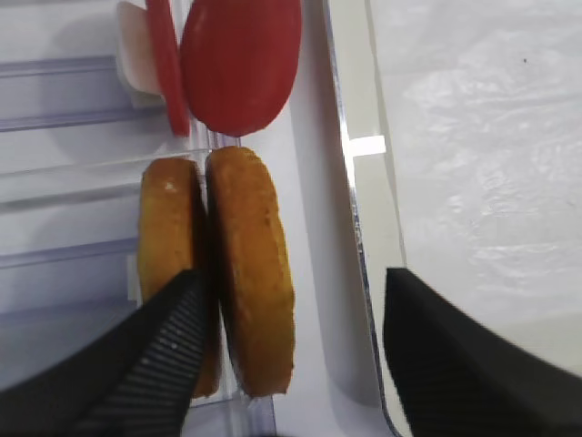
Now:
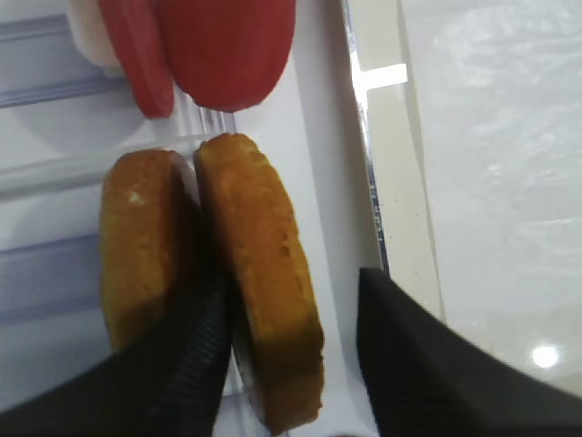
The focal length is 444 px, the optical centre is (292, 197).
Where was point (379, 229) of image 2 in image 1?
[359, 242]
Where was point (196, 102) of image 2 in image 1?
[210, 128]
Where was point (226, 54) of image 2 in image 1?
[240, 87]
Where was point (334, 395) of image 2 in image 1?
[315, 399]
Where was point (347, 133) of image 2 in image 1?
[333, 164]
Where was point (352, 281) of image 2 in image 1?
[334, 293]
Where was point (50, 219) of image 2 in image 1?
[73, 225]
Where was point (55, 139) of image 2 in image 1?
[85, 156]
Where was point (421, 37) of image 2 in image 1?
[393, 90]
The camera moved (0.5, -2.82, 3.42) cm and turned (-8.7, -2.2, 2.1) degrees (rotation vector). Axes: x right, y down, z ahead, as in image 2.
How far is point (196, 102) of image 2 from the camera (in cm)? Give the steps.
Match in image 1: (210, 128)
Lens distortion: small
Without the rotation = (210, 128) rotated by (8.7, 2.2, -2.1) degrees = (221, 60)
Parallax in y = 60 − 102 = -42 px
Pixels from centre = 60 − 197 = -137 px
Depth = (focal length × move down − pixels from centre × move ahead) / parallax = (444 × (-2.82) − (-137) × 3.42) / (-42) = (-1252.08 − (-468.54)) / (-42) = -783.54 / (-42) = 18.7 cm
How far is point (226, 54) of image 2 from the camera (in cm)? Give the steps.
Match in image 1: (240, 87)
Lens distortion: small
Without the rotation = (240, 87) rotated by (8.7, 2.2, -2.1) degrees = (250, 14)
Parallax in y = 14 − 54 = -40 px
Pixels from centre = 14 − 197 = -183 px
Depth = (focal length × move down − pixels from centre × move ahead) / parallax = (444 × (-2.82) − (-183) × 3.42) / (-40) = (-1252.08 − (-625.86)) / (-40) = -626.22 / (-40) = 15.7 cm
